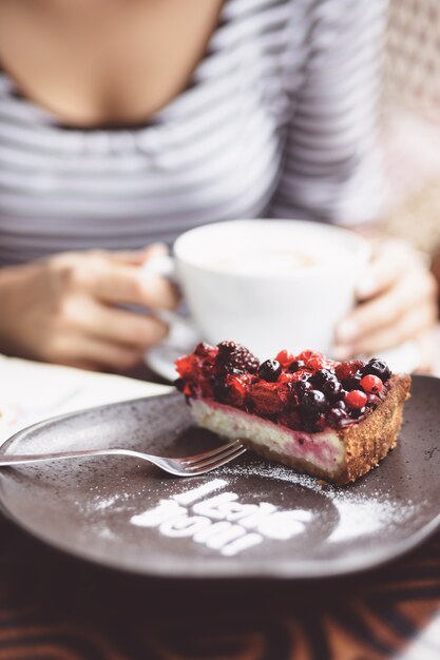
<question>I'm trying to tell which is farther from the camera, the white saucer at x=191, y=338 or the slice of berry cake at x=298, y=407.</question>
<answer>white saucer</answer>
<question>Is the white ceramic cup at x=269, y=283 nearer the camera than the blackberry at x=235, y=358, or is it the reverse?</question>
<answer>blackberry</answer>
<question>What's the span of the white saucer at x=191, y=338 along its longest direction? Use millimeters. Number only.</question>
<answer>156</answer>
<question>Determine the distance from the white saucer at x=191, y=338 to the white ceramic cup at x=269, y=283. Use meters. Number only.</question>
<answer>0.089</answer>
